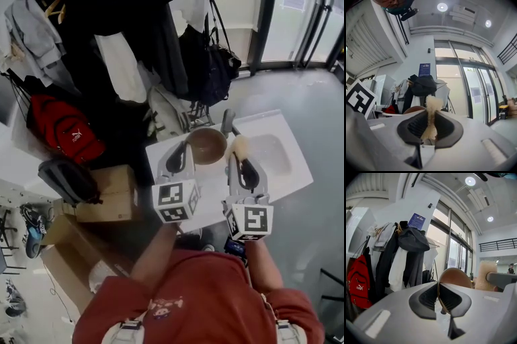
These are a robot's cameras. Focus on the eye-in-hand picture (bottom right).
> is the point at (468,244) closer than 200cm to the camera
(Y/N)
N.
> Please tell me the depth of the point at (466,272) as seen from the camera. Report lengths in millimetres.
2525mm.
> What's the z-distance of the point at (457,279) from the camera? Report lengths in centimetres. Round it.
13cm.
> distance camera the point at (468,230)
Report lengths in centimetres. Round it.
321cm.
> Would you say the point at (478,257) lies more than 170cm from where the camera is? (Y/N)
Y.
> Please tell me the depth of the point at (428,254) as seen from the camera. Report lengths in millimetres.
789mm.
